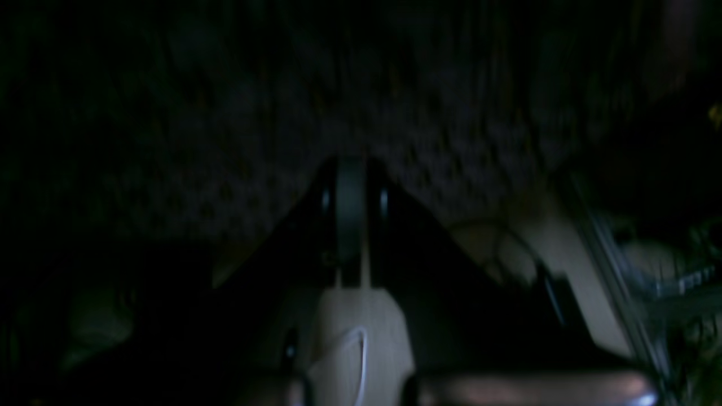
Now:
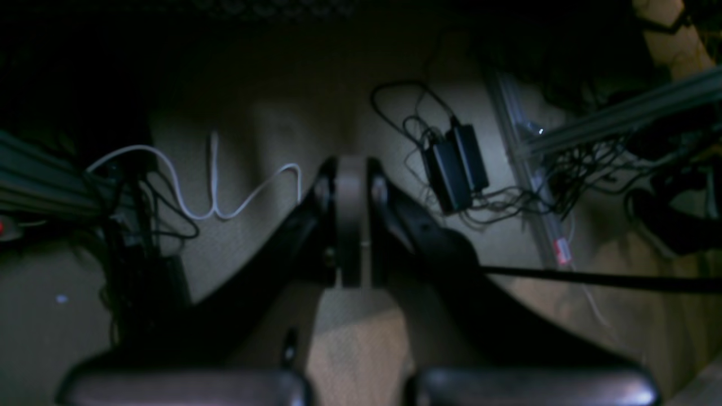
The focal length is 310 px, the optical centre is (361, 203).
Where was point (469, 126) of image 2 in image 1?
[563, 278]
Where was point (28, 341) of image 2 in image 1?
out of view
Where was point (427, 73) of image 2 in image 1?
[506, 211]
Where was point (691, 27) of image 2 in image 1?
out of view
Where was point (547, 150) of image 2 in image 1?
[670, 315]
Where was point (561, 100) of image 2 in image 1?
[666, 237]
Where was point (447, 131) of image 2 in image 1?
[534, 279]
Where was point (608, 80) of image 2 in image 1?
[717, 210]
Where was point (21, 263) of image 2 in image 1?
out of view
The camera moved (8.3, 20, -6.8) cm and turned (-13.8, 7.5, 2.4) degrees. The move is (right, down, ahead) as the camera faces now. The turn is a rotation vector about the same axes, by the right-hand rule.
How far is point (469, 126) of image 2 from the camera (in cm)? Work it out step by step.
In image 1: (563, 278)
Lens distortion: small
Without the rotation = (563, 278) rotated by (13.8, -7.5, -2.4) degrees = (507, 192)
Shift in y = 192 − 126 = 66 px
Pixels from centre = 192 − 203 = -11 px
Depth = (focal length × move down − pixels from centre × move ahead) ÷ shift = (310 × 20 − (-11) × (-6.8)) ÷ 66 = (6200 − 74.8) ÷ 66 = 6125.2 ÷ 66 = 92.8 cm
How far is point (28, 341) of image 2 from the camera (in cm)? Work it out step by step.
In image 1: out of view, so can't triangulate
Depth by eye ≈ 59.3 cm
